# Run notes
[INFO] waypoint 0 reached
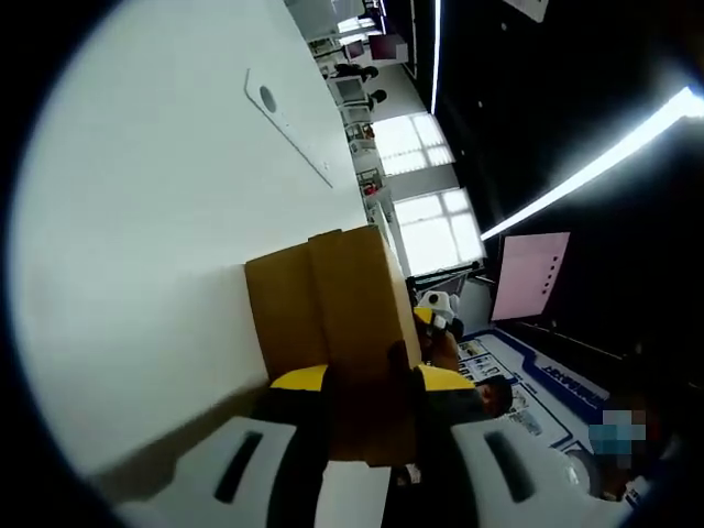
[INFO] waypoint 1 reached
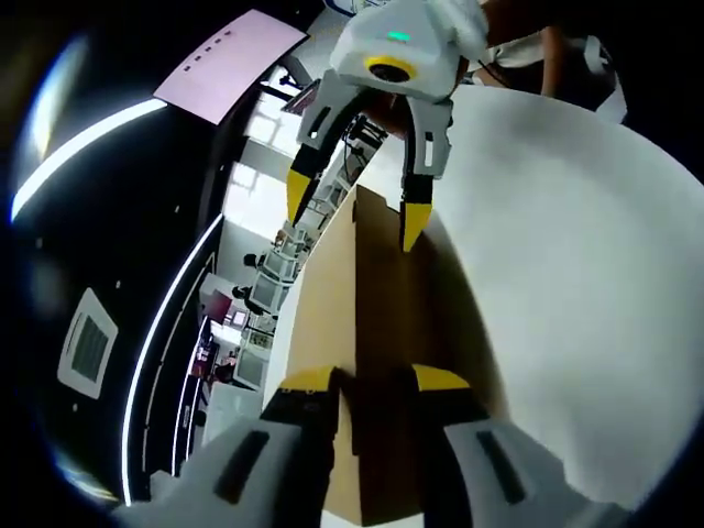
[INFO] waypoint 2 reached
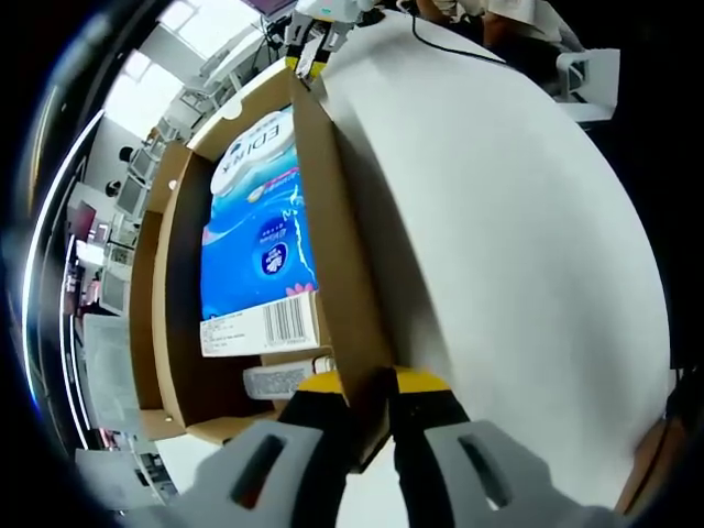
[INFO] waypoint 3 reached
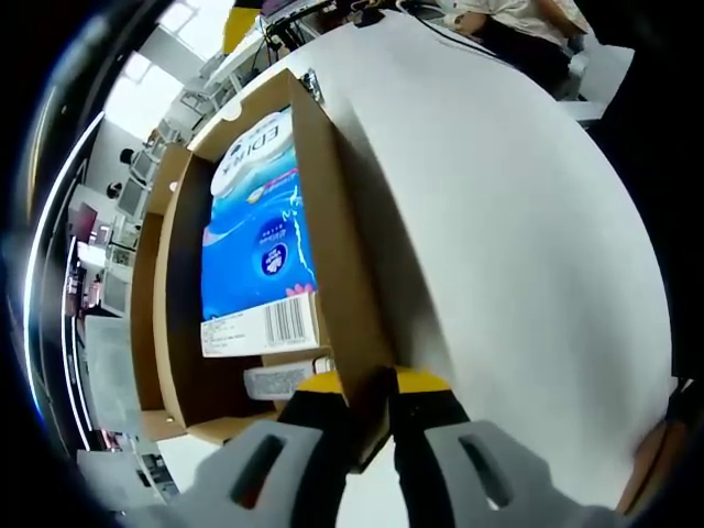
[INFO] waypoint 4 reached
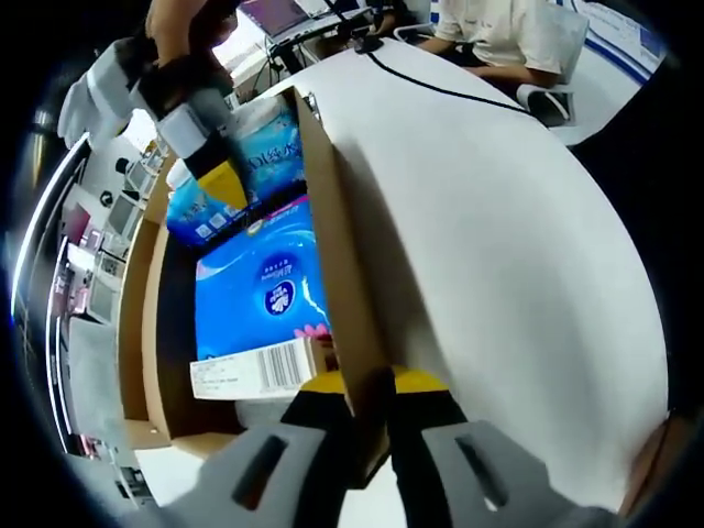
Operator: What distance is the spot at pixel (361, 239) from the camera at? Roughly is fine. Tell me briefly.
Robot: About 19 cm.
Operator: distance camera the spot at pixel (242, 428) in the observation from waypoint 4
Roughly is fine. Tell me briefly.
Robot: Around 14 cm.
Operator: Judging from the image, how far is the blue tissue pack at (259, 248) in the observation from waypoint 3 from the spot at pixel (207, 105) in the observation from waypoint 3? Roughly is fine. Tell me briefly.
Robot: It comes to 398 cm.
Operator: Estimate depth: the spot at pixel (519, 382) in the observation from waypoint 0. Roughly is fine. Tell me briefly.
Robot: 207 cm from the camera.
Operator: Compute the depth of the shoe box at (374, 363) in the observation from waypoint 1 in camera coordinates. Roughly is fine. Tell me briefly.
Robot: 11 cm from the camera.
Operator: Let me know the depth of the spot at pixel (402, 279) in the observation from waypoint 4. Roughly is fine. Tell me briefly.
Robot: About 17 cm.
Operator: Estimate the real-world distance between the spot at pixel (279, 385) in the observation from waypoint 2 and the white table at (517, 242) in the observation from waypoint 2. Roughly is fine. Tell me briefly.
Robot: Looks like 20 cm.
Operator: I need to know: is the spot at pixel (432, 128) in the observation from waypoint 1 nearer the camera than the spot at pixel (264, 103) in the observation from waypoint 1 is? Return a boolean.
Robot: True
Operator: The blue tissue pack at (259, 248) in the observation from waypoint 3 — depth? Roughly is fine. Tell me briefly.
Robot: Estimated at 14 cm.
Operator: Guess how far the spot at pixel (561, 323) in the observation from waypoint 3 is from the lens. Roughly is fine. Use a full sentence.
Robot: The camera is 11 cm from the spot at pixel (561, 323) in the observation from waypoint 3.
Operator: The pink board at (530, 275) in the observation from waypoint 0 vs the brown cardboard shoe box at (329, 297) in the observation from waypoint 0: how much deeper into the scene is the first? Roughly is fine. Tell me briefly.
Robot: That's about 79 cm.
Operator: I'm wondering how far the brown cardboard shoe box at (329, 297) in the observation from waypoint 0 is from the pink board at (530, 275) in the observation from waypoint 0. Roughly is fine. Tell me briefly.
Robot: They're about 112 cm apart.
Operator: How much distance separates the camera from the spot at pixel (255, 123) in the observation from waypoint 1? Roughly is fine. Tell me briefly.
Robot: Its depth is about 390 cm.
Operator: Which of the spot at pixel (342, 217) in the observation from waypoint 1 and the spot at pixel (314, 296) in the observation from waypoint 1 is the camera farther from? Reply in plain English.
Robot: Probably the spot at pixel (342, 217) in the observation from waypoint 1.
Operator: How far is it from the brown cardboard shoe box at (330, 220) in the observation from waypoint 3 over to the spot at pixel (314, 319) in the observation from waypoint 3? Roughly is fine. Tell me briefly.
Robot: Around 5 cm, point to point.
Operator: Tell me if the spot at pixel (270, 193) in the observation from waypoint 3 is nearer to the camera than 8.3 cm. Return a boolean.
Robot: False
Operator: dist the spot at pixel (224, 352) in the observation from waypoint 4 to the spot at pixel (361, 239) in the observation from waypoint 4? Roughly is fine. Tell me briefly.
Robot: About 14 cm.
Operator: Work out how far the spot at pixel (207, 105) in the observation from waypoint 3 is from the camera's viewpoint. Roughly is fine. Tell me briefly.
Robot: Around 223 cm.
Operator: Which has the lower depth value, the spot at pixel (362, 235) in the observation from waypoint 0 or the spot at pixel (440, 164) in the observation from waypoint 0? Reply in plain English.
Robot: Looks like the spot at pixel (362, 235) in the observation from waypoint 0.
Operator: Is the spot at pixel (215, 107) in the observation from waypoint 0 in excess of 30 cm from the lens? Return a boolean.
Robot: False
